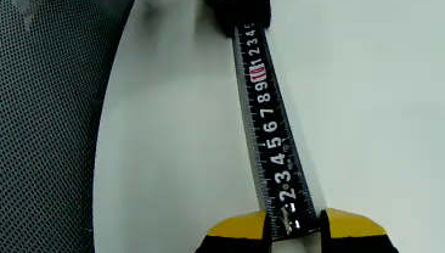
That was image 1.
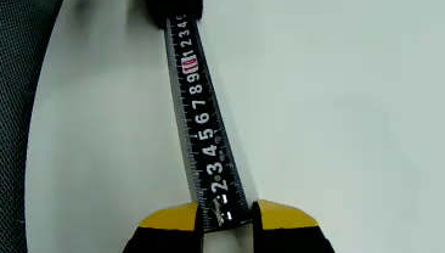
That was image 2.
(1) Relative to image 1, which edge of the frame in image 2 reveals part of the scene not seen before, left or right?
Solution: right
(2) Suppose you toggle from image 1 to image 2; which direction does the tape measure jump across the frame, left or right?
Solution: left
